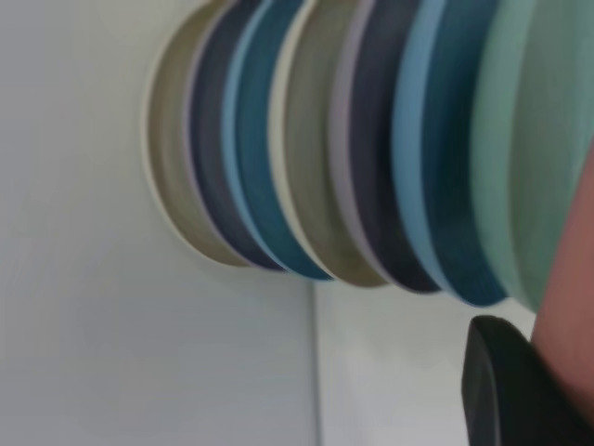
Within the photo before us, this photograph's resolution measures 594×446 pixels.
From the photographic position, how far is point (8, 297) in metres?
0.41

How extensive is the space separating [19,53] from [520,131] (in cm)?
34.5

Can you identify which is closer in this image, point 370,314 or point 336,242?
point 336,242

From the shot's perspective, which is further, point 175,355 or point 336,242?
point 175,355

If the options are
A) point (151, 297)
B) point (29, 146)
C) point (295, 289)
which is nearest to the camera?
point (29, 146)

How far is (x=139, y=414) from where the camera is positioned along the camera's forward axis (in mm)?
480

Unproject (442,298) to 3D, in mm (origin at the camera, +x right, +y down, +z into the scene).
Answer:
(118, 59, 484)

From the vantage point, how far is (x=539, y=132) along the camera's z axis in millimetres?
232

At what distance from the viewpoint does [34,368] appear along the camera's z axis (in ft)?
1.40

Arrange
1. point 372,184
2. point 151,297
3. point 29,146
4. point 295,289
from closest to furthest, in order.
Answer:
point 372,184, point 29,146, point 151,297, point 295,289

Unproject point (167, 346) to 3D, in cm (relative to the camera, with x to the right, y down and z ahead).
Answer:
(-11.7, 10.0, 49.2)

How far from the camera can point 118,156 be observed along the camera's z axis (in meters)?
0.45

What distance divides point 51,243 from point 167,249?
0.09 m

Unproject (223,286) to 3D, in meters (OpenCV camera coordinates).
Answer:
(-0.074, 0.052, 0.523)

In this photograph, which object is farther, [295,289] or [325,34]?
[295,289]

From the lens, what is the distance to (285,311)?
57.1 centimetres

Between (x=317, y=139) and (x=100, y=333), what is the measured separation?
257 millimetres

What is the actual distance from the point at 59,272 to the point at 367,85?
0.928ft

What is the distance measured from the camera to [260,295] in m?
0.55

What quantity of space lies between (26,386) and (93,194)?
0.15 meters

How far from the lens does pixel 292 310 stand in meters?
0.57

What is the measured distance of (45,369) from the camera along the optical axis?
43.2 cm

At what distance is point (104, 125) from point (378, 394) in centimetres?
34.2
